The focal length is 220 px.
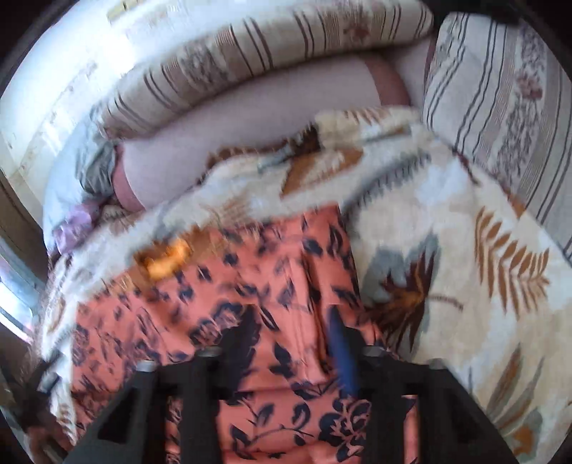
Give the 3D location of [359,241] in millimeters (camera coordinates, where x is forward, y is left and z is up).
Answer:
(230, -76, 11)

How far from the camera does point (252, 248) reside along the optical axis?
0.244m

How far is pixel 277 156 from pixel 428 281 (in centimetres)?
31.7

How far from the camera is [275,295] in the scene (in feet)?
0.648

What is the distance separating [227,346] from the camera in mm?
84

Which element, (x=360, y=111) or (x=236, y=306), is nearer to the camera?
(x=236, y=306)

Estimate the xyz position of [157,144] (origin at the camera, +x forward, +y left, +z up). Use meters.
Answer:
(0.382, 0.293, 0.238)

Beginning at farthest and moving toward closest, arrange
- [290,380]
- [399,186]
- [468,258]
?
[399,186], [468,258], [290,380]

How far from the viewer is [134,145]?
0.376m

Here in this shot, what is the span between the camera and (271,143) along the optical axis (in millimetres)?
394

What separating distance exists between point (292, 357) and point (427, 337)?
0.376 feet

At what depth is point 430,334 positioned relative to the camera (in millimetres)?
148

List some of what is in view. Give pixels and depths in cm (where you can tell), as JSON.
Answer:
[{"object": "plain pink sheet", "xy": [250, 125], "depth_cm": 38.0}, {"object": "blanket", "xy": [464, 250], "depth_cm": 17.1}, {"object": "striped pillow", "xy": [501, 100]}, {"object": "long striped bolster", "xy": [268, 46]}, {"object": "cloth", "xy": [250, 296], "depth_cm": 20.5}]

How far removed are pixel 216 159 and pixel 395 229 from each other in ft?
1.162

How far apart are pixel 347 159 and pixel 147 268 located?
36.7 centimetres

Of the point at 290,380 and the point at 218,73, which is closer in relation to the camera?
the point at 290,380

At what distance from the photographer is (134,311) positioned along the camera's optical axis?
0.755 feet

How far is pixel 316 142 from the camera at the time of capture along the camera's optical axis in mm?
354
